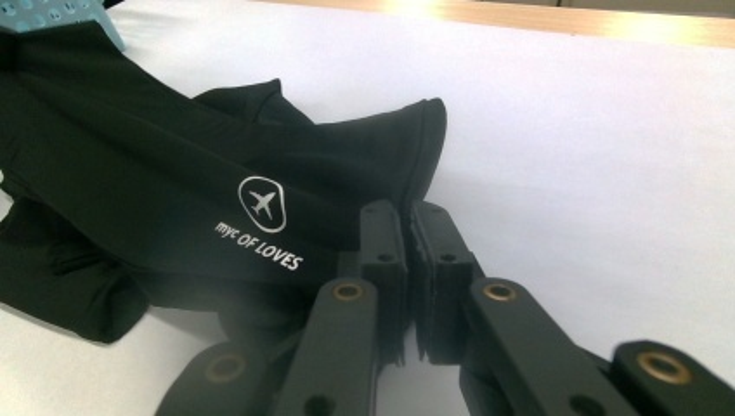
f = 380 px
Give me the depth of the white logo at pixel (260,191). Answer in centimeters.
16.2 cm.
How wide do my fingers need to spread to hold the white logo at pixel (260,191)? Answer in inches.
0.7 in.
